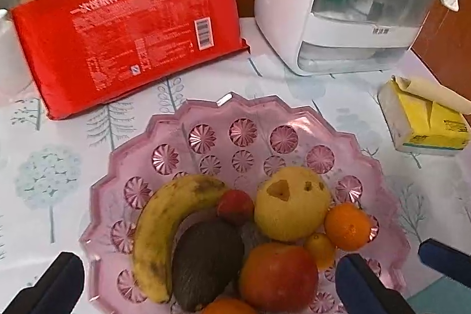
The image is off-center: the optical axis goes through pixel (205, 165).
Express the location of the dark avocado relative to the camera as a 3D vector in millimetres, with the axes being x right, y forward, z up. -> (2, 234, -66)
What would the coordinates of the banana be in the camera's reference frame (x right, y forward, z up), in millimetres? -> (-14, 266, -20)
